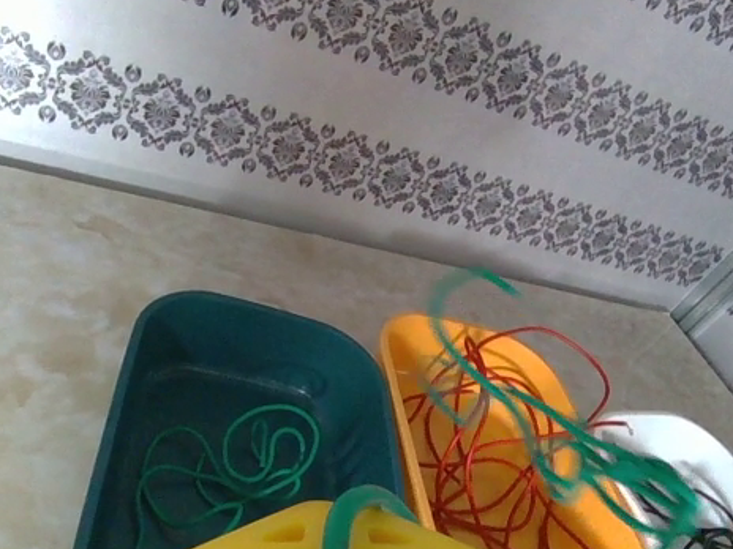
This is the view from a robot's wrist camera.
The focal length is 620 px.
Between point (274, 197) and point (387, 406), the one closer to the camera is point (387, 406).
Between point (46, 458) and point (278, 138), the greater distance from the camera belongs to point (278, 138).
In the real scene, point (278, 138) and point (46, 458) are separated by 13.9 inches, point to point.
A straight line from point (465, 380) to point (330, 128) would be 10.4 inches long.
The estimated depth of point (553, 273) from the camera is 31.4 inches.
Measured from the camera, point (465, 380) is 20.1 inches away.
